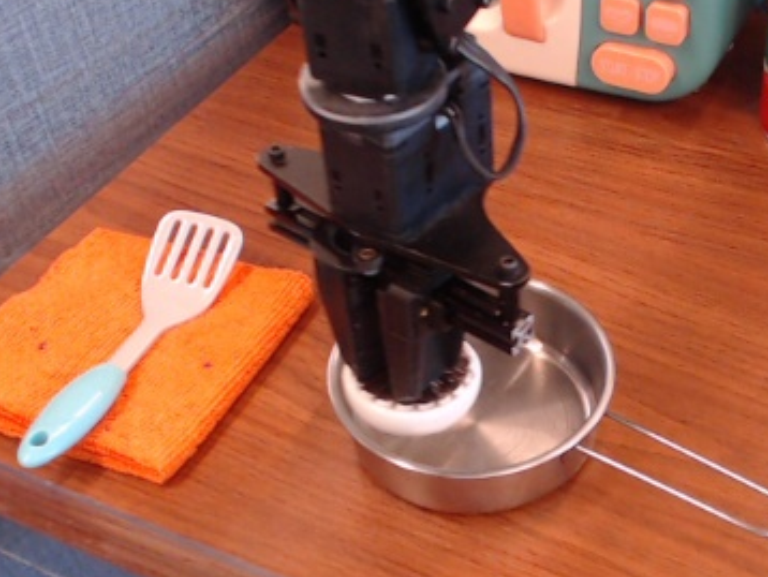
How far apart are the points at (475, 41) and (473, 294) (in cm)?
7.3
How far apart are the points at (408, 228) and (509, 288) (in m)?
0.035
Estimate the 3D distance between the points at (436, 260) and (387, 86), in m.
0.053
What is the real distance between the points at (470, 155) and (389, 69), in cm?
5.2
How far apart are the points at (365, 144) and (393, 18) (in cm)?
4.1
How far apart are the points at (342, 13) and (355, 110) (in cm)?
2.5
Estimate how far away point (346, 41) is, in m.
0.341
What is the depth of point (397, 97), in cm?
34.8
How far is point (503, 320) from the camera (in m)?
0.381
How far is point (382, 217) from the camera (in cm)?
37.5
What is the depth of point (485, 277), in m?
0.368
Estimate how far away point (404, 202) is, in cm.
37.2
